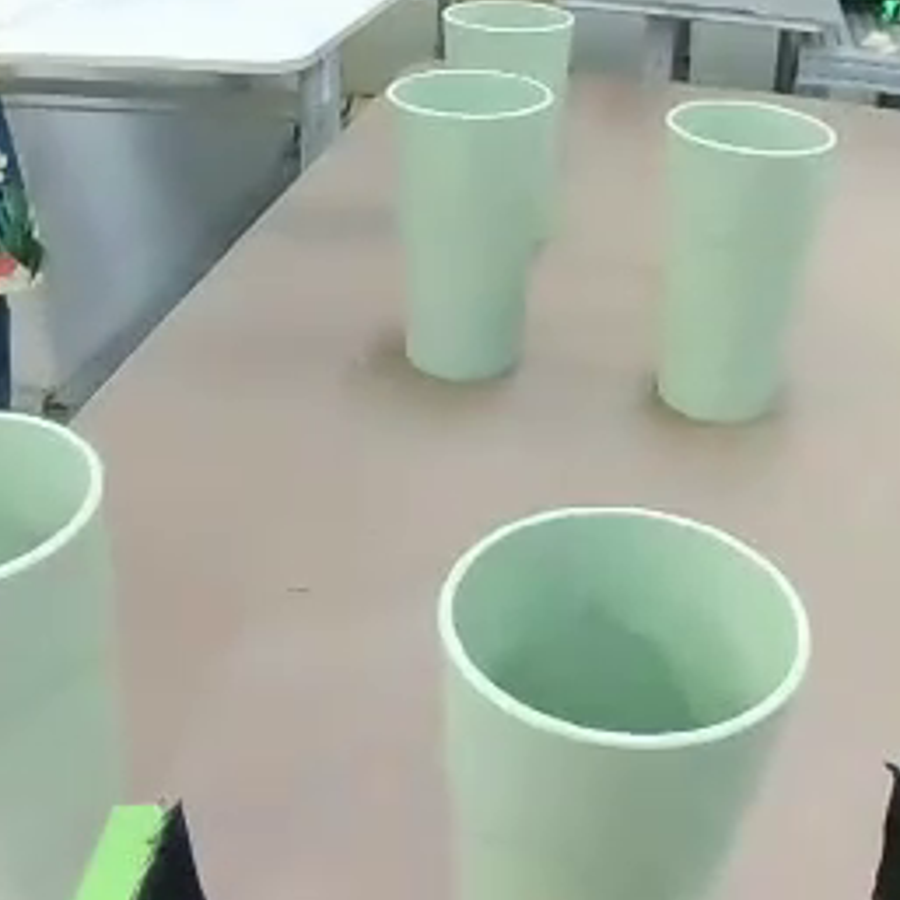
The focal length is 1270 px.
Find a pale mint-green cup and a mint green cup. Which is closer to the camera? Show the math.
Pale mint-green cup: at (628, 649), depth ≈ 33.3 cm
Mint green cup: at (457, 236), depth ≈ 65.8 cm
Depths: 33.3 < 65.8
Answer: pale mint-green cup
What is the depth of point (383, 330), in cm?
77.9
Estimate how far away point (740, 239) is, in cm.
60.5
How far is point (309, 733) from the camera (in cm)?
48.6
